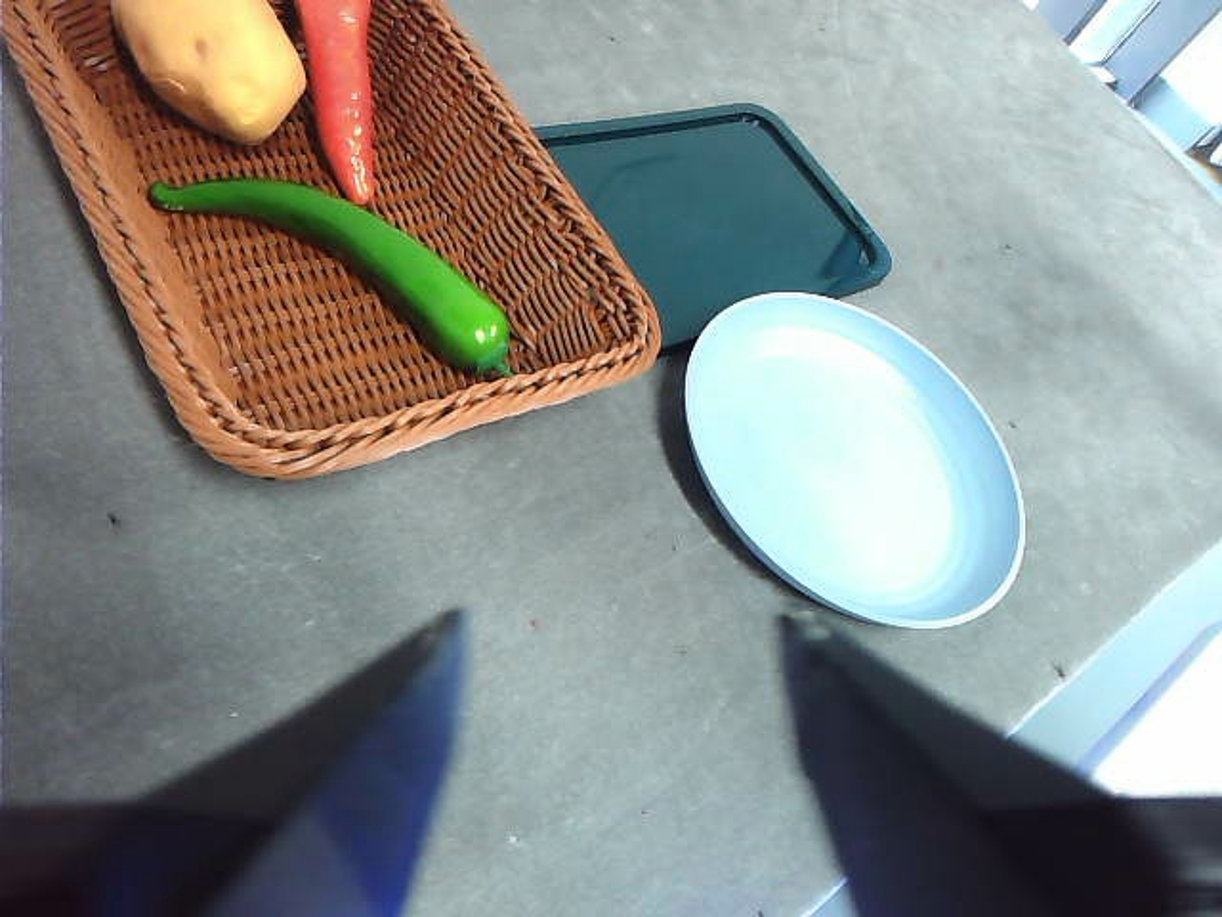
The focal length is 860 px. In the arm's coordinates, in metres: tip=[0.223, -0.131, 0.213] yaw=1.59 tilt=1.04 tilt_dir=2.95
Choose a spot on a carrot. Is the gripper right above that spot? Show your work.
Carrot: at (338, 86)
Spot straight below the gripper: (418, 890)
Gap right in the picture ≈ -0.092 m
Gap up in the picture ≈ 0.324 m
Picture right, in the arm's axes = (cos(yaw), sin(yaw)) = (cos(1.59), sin(1.59)) = (-0.019, 1.000)
Picture up, in the arm's axes = (-sin(yaw), cos(yaw)) = (-1.000, -0.019)
Move = gap right × picture right + gap up × picture up = -0.092 × (-0.019, 1.000) + 0.324 × (-1.000, -0.019) = (-0.322, -0.098) m
Goal = tip + move = (0.223, -0.131) + (-0.322, -0.098) = (-0.099, -0.229) m
Length of the move = √((-0.322)² + (-0.098)²) = 0.337 m
Lined up (within 0.02 m)? 0.337 ≥ 0.02, so no
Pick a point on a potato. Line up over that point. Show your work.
Potato: at (210, 62)
Spot straight below the gripper: (418, 890)
Gap right in the picture ≈ -0.139 m
Gap up in the picture ≈ 0.294 m
Picture right, in the arm's axes = (cos(yaw), sin(yaw)) = (cos(1.59), sin(1.59)) = (-0.019, 1.000)
Picture up, in the arm's axes = (-sin(yaw), cos(yaw)) = (-1.000, -0.019)
Move = gap right × picture right + gap up × picture up = -0.139 × (-0.019, 1.000) + 0.294 × (-1.000, -0.019) = (-0.291, -0.145) m
Goal = tip + move = (0.223, -0.131) + (-0.291, -0.145) = (-0.068, -0.276) m
Length of the move = √((-0.291)² + (-0.145)²) = 0.325 m
Lined up already (within 0.02 m)? 0.325 ≥ 0.02, so no
